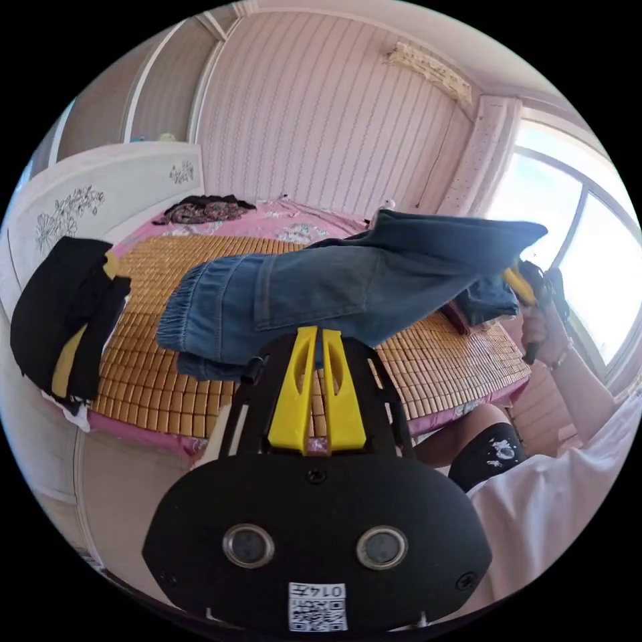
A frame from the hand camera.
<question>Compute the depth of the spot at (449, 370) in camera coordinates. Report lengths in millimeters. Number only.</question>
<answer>558</answer>
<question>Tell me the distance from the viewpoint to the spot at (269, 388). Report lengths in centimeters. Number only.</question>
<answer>7.8</answer>
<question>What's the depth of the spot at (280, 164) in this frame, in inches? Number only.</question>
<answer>61.1</answer>
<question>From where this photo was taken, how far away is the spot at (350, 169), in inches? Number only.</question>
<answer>66.2</answer>
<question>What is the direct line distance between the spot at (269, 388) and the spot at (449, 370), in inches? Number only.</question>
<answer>26.8</answer>
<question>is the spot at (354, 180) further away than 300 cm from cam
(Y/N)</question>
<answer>N</answer>
